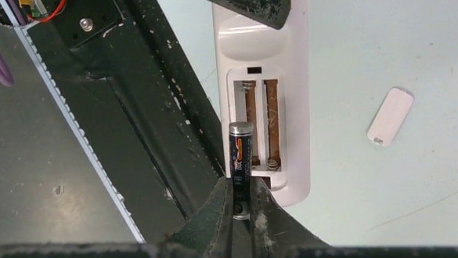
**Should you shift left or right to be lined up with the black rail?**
To reach the black rail, the hand has to go left.

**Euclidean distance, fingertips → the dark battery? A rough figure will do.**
Distance from the fingertips to the dark battery: 2cm.

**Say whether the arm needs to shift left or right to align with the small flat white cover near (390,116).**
With respect to the fingers, the small flat white cover is located on the right.

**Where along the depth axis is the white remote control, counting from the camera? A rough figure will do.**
The camera is separated from the white remote control by 16cm.

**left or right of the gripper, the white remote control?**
To line up with the white remote control, the gripper must shift right.

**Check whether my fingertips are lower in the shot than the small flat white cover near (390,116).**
Yes.

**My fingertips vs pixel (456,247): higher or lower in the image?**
In the image, the fingertips appear higher than pixel (456,247).

